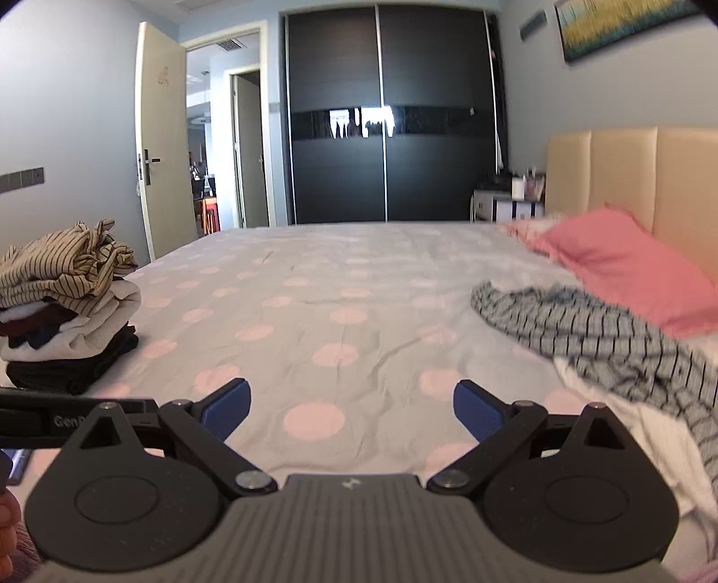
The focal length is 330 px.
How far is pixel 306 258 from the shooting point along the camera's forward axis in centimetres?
108.7

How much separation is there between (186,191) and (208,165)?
1.659 metres

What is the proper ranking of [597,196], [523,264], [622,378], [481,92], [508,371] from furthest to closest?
[481,92] → [597,196] → [523,264] → [508,371] → [622,378]

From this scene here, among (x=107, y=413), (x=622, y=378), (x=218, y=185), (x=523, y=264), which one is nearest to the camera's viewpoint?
(x=107, y=413)

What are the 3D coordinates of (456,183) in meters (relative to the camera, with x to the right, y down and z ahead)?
(0.773, -0.922, 2.408)

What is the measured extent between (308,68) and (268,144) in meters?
0.701

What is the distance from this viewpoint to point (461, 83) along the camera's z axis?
2107 millimetres

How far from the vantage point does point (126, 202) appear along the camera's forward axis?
175.0cm

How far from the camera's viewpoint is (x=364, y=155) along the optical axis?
2414 millimetres

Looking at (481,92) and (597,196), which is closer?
(597,196)

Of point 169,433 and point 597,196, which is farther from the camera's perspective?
point 597,196

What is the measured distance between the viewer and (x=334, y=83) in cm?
219.3

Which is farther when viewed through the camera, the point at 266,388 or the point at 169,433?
the point at 266,388

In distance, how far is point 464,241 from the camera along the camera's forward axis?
1.250m

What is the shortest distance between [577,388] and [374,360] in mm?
305

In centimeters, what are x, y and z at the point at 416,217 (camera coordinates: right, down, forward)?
(46.4, -66.4, 253.5)

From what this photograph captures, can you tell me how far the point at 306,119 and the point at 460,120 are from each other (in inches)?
46.97

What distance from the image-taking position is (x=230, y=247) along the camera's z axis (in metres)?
1.337

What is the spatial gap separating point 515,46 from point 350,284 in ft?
7.697

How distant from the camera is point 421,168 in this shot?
7.878 ft

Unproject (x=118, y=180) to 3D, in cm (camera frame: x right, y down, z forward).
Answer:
(-151.0, -78.0, 164.3)

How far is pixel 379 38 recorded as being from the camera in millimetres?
2004

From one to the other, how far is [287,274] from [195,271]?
1.153 feet
